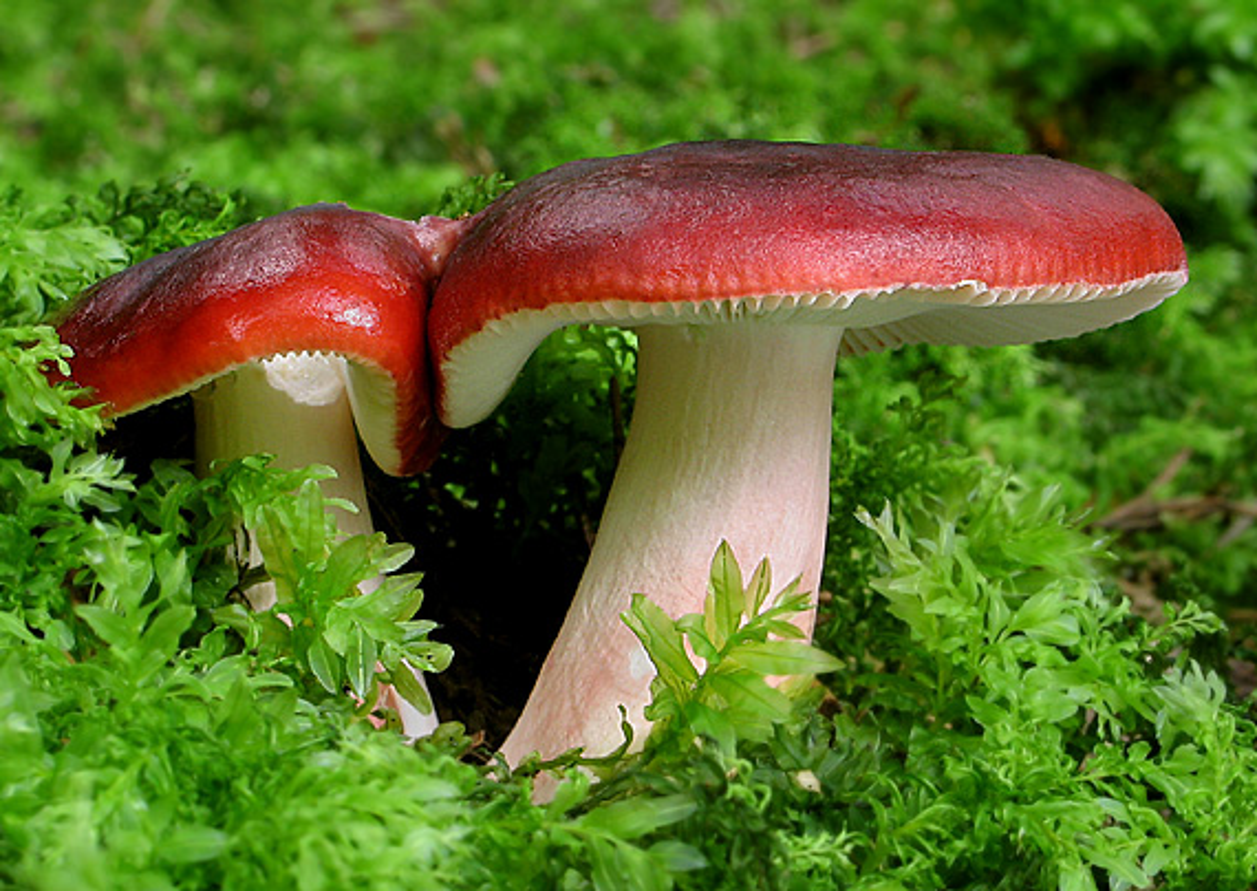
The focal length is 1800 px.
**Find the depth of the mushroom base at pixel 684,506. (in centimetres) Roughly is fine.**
18 cm

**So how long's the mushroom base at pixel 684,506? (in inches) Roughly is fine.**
2 in

